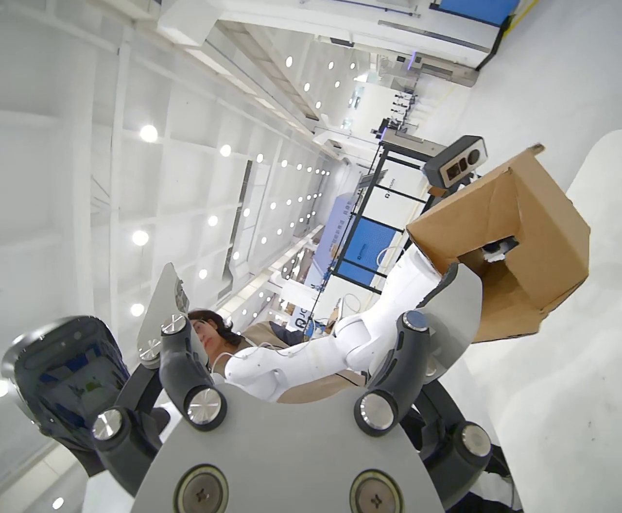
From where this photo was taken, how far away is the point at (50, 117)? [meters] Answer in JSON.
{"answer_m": 2.04}
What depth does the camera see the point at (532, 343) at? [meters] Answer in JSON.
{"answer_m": 0.41}
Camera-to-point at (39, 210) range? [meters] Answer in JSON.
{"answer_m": 2.23}
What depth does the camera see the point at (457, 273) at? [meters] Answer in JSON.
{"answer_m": 0.10}
